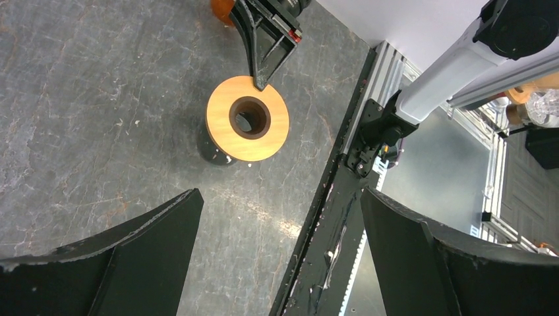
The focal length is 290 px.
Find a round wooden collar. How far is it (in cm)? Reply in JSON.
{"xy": [251, 144], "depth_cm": 39.1}
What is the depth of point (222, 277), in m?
0.474
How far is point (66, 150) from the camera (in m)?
0.412
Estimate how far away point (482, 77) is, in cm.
78.4
